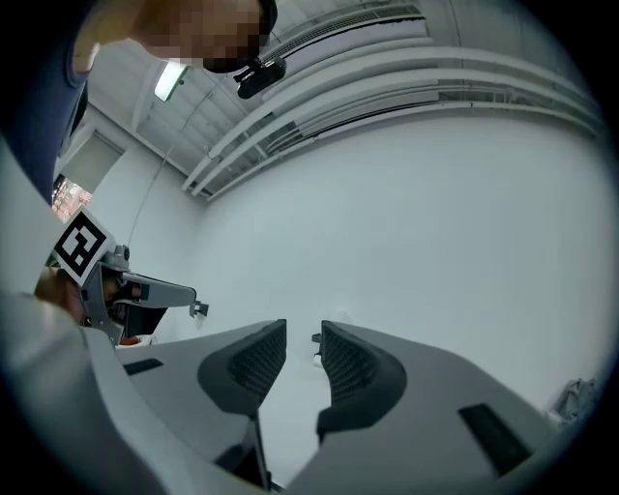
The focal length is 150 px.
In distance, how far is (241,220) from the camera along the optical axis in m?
1.19

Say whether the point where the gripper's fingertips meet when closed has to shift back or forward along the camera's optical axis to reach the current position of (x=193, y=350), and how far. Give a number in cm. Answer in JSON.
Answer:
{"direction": "back", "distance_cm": 5.7}

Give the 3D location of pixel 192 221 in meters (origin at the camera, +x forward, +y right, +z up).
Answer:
(1.782, -1.702, 0.382)

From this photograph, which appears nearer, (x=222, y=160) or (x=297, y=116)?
(x=297, y=116)

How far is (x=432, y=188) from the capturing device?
532mm

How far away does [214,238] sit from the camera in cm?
134.4

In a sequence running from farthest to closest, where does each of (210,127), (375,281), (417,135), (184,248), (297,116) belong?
1. (184,248)
2. (210,127)
3. (297,116)
4. (417,135)
5. (375,281)

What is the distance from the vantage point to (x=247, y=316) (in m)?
0.75

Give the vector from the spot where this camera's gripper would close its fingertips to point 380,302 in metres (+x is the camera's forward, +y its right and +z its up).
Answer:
(0.377, 0.264, -0.144)

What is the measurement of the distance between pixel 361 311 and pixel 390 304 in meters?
0.11

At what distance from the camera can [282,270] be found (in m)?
0.75

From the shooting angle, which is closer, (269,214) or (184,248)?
(269,214)

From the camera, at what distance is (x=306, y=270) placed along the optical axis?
0.69 meters

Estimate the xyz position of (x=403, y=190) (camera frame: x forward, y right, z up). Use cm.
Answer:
(60.0, 44.7, 27.2)

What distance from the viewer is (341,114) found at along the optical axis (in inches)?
36.20

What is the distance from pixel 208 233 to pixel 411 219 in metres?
1.85

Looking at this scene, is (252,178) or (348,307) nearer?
(348,307)

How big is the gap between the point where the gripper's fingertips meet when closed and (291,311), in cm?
58.6

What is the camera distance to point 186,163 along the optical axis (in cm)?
155.9

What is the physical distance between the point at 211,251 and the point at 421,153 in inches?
71.21

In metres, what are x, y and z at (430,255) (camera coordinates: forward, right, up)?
(0.452, 0.450, -0.029)

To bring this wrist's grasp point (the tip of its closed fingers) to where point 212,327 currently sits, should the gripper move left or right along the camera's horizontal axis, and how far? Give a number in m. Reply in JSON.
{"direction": "left", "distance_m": 0.693}

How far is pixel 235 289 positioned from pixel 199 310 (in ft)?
1.48

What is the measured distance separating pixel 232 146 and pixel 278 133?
53.3cm

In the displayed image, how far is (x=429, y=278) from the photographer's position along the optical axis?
0.43m

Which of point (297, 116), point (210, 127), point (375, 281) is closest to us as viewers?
point (375, 281)

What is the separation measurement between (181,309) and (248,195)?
55.82 inches
